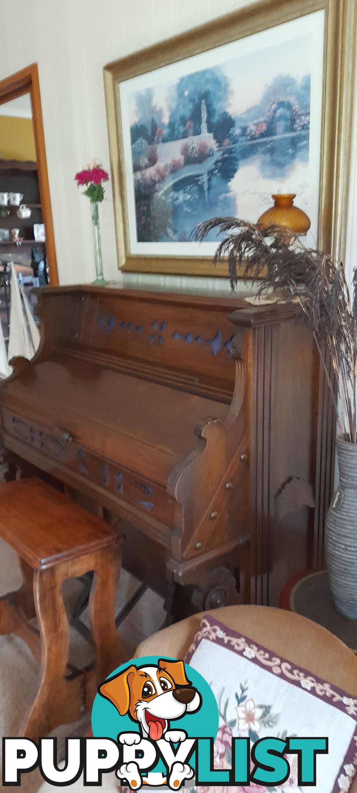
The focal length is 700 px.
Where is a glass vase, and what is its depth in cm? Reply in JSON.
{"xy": [97, 244], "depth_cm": 254.7}
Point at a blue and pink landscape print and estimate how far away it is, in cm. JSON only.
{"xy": [220, 140], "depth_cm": 211.4}
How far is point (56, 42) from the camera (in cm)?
274.5
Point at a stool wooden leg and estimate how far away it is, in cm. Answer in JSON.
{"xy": [53, 660], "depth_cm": 188.0}
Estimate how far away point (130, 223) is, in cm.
255.4
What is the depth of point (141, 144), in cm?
240.6
